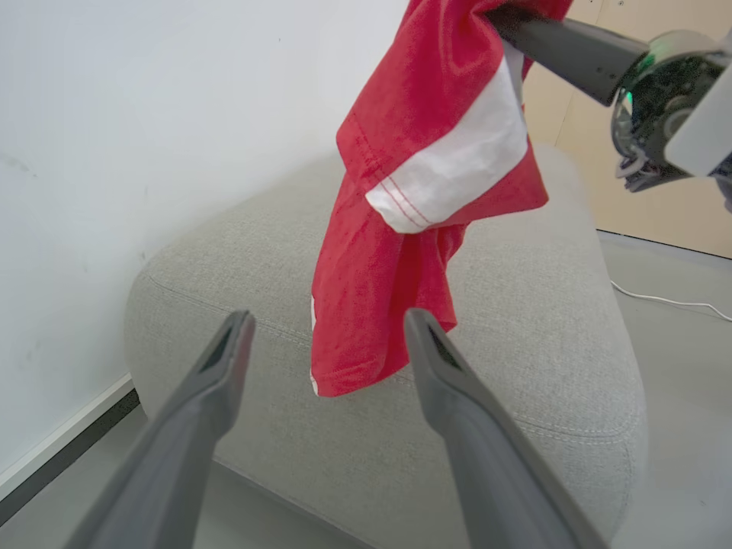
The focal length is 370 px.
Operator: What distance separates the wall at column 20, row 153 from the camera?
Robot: approx. 36 cm
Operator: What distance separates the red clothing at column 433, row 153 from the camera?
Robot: approx. 19 cm
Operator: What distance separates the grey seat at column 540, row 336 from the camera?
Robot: approx. 35 cm
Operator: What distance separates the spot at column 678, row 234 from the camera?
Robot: approx. 144 cm
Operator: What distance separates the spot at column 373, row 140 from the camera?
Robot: approx. 20 cm
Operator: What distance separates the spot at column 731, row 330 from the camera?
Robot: approx. 103 cm
